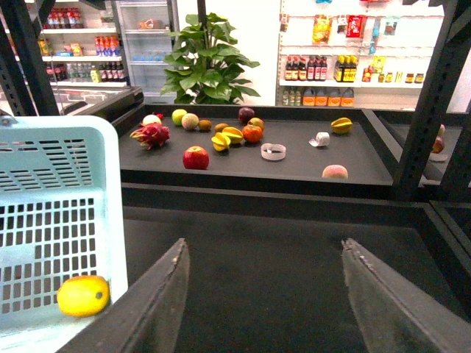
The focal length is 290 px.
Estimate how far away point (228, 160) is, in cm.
113.2
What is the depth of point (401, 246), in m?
0.70
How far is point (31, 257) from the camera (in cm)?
47.3
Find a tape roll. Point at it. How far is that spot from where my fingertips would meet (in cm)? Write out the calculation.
Where the fingertips would meet: pixel (258, 245), depth ≈ 10.0 cm
Tape roll: pixel (272, 151), depth ≈ 116.7 cm
Ahead = object depth - fingertip depth = 116.7 - 10.0 = 106.7 cm
Right of the fingertips ≈ 13.8 cm
Down from the fingertips ≈ -13.8 cm
Straight-line distance = sqrt(ahead^2 + right^2 + down^2) = sqrt(106.7^2 + 13.8^2 + (-13.8)^2) = 108.5 cm
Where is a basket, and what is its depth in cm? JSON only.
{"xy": [59, 183], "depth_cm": 48.1}
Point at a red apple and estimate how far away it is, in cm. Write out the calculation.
Pixel: (195, 157)
Opposite edges: (182, 157), (209, 157)
Size in pixels = 209 - 182 = 27 px
Physical size ≈ 9.5 cm
Distance from the camera = focal length * physical size / size in pixels = 290 * 9.5 / 27 = 102.0 cm
